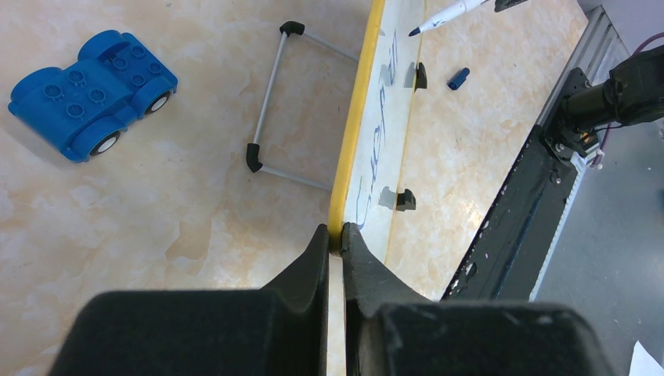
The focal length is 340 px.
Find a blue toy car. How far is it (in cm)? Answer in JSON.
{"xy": [79, 103], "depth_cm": 21.7}
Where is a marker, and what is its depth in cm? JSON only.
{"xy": [443, 15], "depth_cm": 20.2}
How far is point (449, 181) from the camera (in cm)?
41.6
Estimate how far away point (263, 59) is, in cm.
32.1
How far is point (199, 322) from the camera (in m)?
0.032
